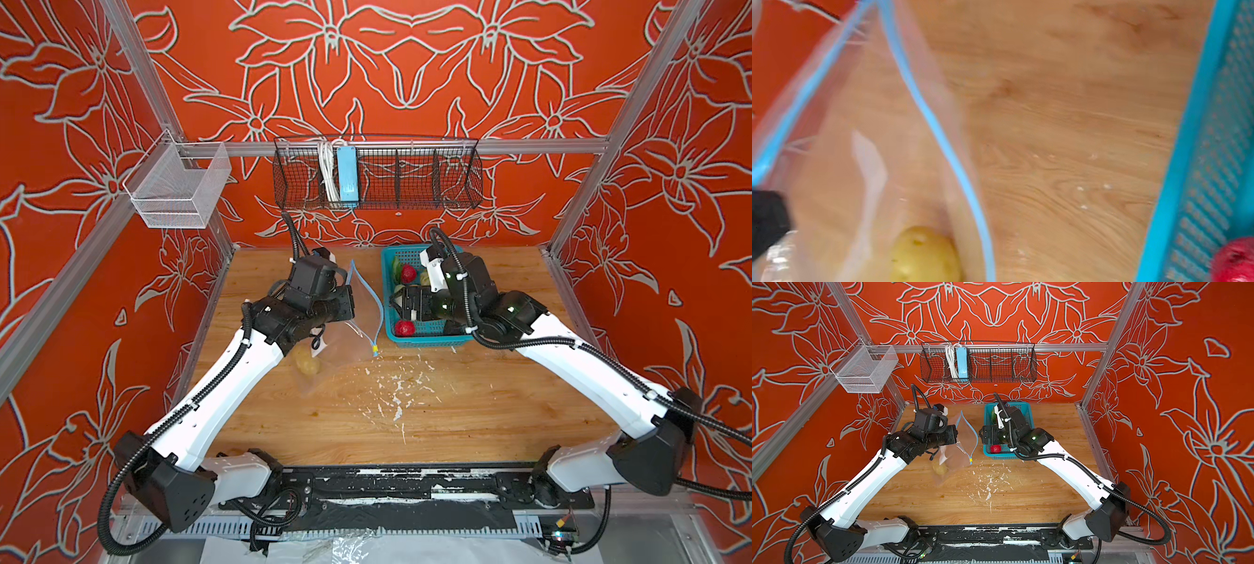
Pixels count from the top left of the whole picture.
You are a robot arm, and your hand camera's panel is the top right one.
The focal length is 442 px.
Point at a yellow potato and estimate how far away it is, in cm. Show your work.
Location: (925, 278)
Endpoints: (889, 280), (965, 280)
Span in pixels = 965 − 889 = 76 px
Actual span ≈ 7.2 cm
Depth = focal length × actual span ÷ span in pixels = 442 × 7.2 ÷ 76 = 41.9 cm
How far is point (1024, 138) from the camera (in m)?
0.483
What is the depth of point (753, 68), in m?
0.606
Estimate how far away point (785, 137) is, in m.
0.172
